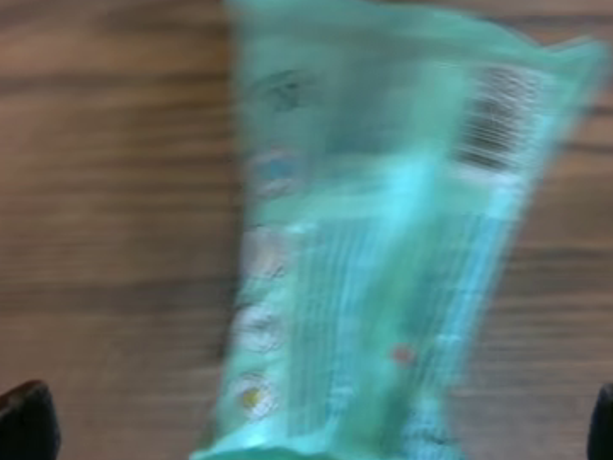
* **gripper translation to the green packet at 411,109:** 20 millimeters right; 41 millimeters up; 49 millimeters forward
